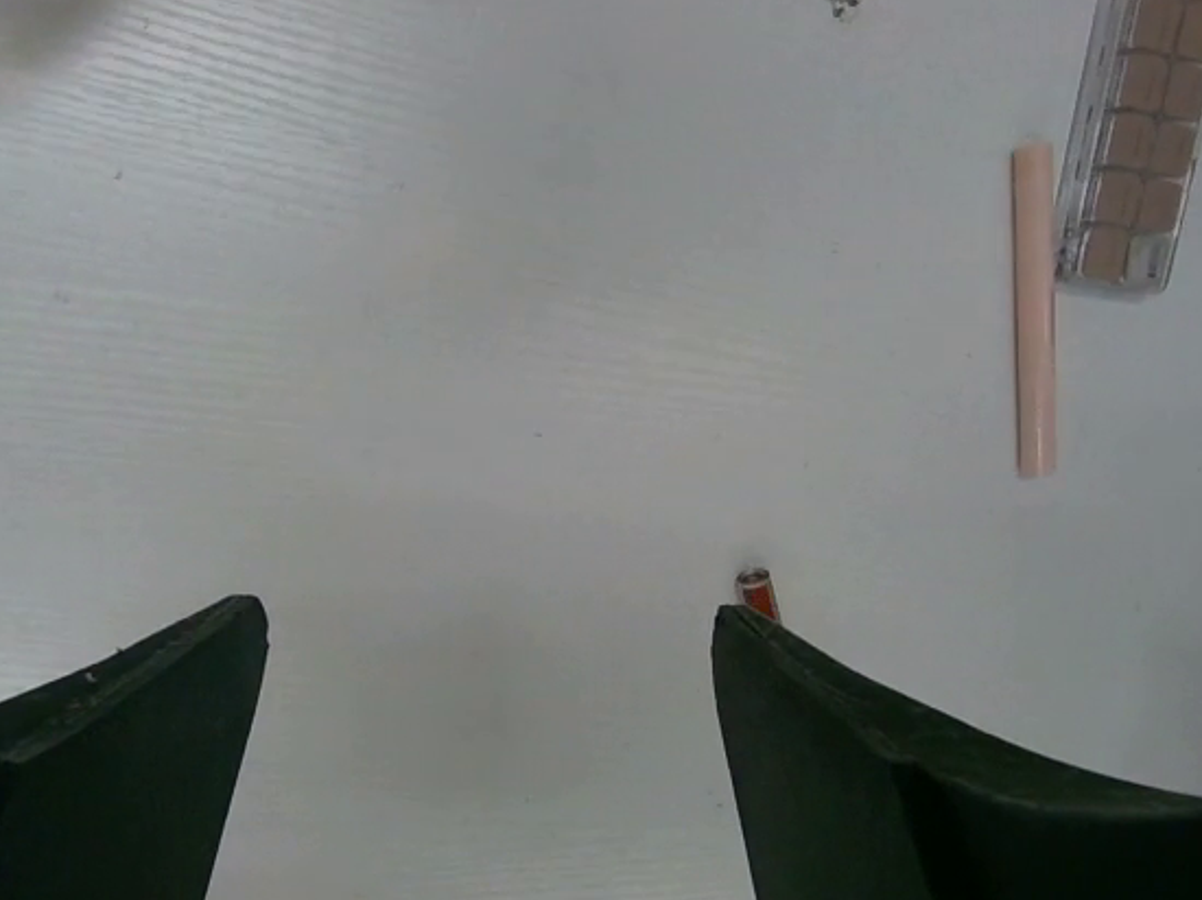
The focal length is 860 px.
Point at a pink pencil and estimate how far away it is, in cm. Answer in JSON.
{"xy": [1030, 311], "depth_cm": 33.3}
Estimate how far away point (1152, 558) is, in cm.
38.4
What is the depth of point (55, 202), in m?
0.253
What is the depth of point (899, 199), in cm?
31.7
